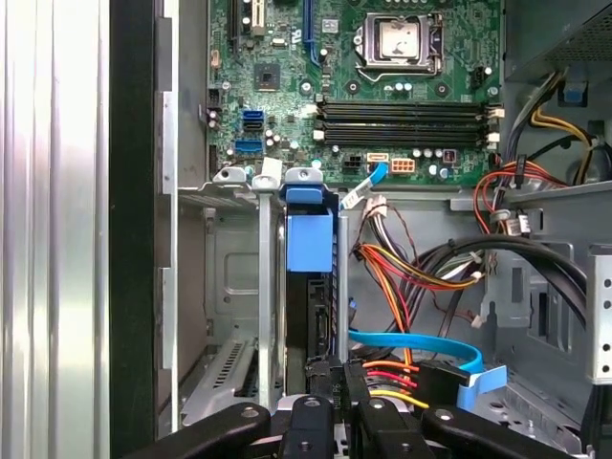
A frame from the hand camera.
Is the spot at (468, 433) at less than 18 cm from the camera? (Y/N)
Y
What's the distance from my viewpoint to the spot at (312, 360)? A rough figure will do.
Roughly 17 cm from the viewpoint.
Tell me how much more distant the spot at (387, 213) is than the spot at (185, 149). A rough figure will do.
6 cm.
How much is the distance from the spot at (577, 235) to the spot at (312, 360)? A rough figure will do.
19 cm
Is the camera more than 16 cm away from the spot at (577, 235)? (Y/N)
Y
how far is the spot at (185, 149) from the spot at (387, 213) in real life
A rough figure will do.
Estimated: 17 cm.
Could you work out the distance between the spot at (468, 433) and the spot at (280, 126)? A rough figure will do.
27 cm or so.
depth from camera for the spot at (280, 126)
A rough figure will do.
The spot at (280, 126) sits about 32 cm away.
